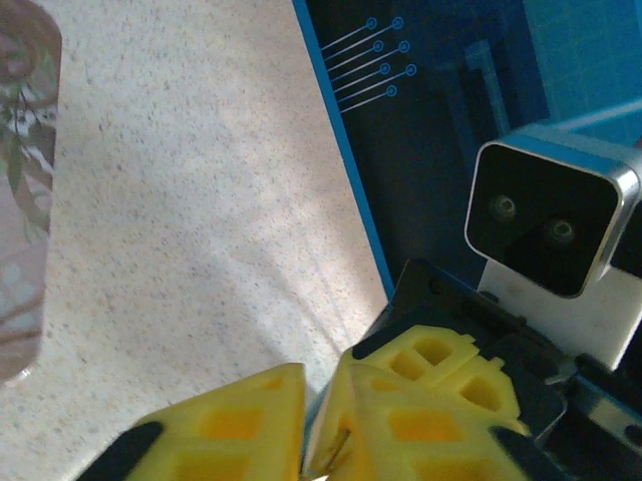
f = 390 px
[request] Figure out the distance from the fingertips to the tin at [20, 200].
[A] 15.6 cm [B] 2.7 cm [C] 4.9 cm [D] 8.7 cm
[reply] A
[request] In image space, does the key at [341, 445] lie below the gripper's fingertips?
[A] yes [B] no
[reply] A
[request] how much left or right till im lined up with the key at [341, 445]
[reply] 0.4 cm to the right.
